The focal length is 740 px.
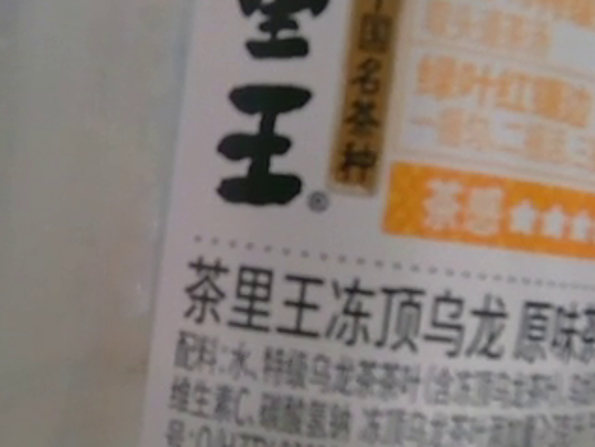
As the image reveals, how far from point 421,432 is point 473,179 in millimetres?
18

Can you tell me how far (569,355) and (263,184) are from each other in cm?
2.7

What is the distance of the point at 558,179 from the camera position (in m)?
0.056

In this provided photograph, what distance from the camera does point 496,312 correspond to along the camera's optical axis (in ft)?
0.179

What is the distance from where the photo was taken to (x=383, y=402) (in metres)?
0.053

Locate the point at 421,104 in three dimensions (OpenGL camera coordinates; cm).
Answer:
(0.9, 0.8, -5.4)

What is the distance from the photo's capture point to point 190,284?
0.055 meters

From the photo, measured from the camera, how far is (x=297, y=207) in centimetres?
5.4

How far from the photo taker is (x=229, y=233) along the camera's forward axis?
55 millimetres

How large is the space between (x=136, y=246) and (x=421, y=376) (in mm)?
26

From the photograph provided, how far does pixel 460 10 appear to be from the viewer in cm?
5.4

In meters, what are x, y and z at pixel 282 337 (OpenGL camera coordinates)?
(-0.001, -0.008, -0.053)

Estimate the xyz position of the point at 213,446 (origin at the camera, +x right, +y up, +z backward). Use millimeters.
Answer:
(-6, -16, -54)

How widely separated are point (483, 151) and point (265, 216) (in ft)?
0.053

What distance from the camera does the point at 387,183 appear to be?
0.054 m

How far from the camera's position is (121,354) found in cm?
6.1

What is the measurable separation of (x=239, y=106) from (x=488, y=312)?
0.024 metres
